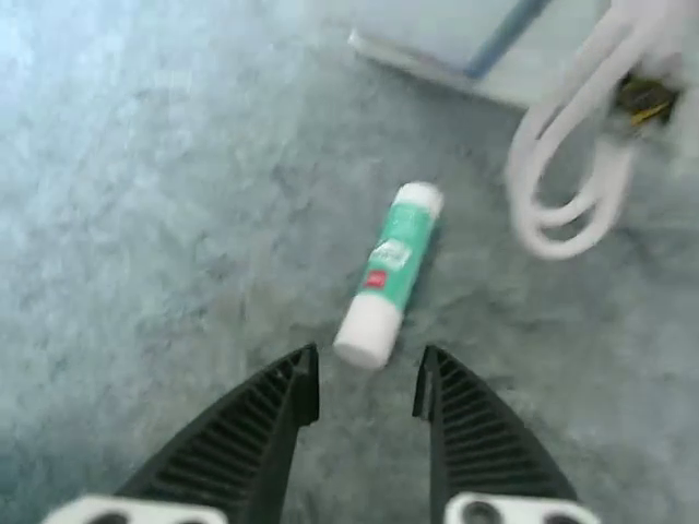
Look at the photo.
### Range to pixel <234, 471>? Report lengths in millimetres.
85 millimetres

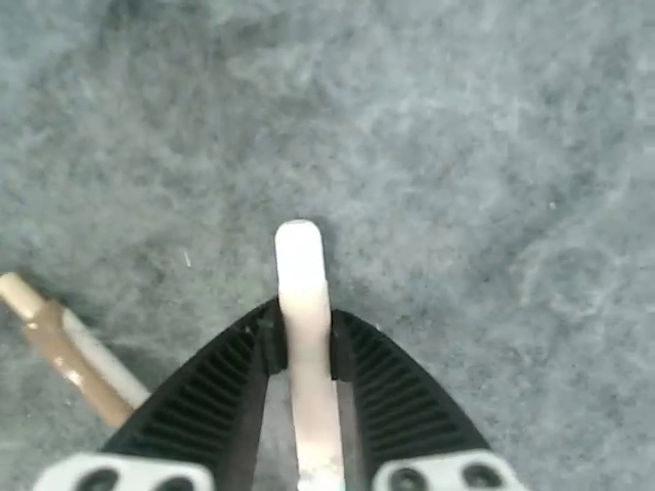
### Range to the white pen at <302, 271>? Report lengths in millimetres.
115 millimetres

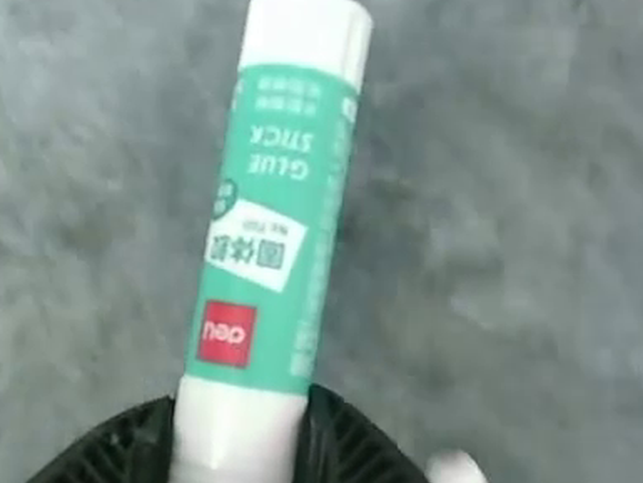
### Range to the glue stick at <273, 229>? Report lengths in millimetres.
119 millimetres

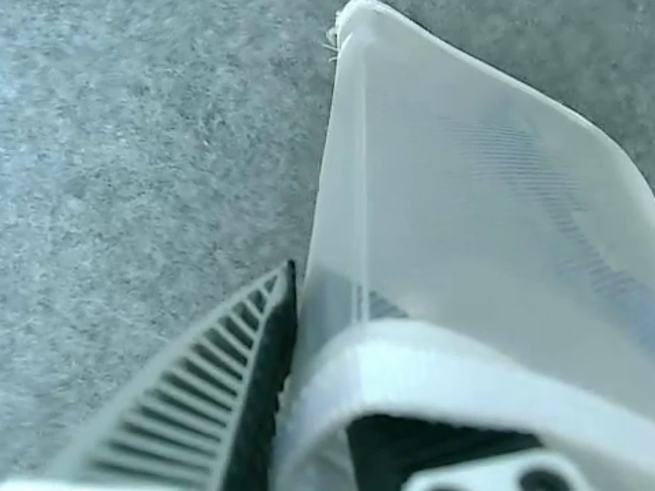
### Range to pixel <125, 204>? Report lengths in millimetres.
246 millimetres

